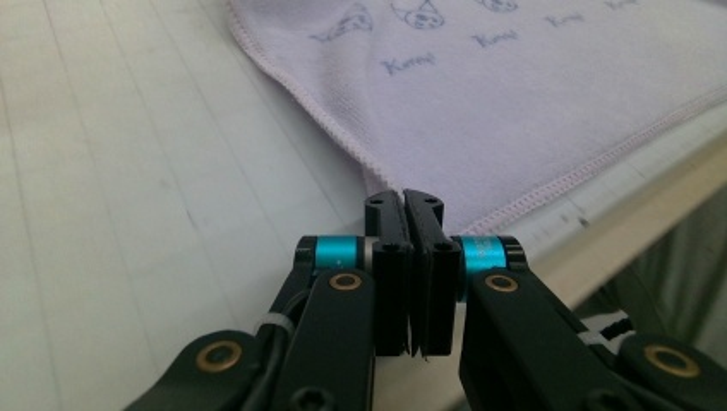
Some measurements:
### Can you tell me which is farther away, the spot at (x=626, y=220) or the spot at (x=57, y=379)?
The spot at (x=626, y=220)

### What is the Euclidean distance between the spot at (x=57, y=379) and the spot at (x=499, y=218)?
Approx. 5.0 in

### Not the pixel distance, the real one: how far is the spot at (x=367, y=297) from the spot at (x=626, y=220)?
Approx. 4.8 in

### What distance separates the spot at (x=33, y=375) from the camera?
Approx. 3.4 in

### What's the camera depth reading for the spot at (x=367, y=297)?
Approx. 2.6 in

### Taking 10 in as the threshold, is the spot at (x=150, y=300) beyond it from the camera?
No

